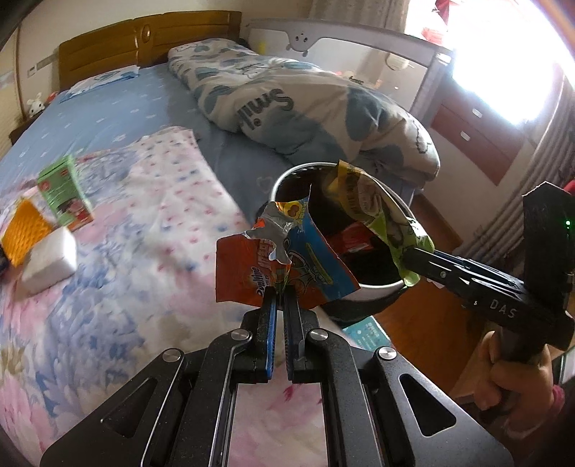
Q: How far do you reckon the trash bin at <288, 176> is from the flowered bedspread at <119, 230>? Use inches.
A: 8.3
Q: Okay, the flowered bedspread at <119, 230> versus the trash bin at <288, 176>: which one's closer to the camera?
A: flowered bedspread
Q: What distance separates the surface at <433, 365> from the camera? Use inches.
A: 28.6
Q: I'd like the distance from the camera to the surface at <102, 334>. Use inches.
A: 5.1
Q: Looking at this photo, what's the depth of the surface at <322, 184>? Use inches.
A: 12.3
